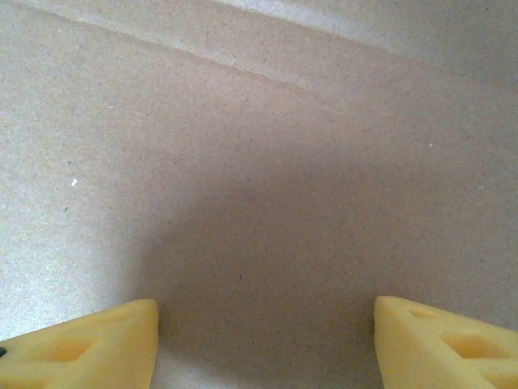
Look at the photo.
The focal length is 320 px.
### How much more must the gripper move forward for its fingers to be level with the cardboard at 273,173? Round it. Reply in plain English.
1 in more.

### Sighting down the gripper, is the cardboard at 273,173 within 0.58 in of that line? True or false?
False

